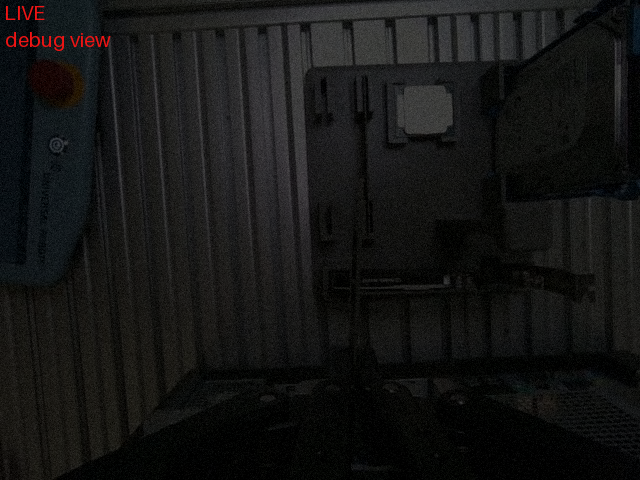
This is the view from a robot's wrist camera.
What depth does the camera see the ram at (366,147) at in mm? 356
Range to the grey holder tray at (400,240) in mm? 366
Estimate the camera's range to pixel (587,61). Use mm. 234
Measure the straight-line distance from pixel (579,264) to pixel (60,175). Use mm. 477
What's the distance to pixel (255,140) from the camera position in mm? 367
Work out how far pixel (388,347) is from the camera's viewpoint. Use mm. 378
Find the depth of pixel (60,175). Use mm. 328
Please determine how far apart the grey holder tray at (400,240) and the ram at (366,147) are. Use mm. 91
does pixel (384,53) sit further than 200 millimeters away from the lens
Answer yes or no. Yes
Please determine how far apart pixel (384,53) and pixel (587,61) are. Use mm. 177
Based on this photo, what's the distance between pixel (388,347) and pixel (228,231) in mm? 188
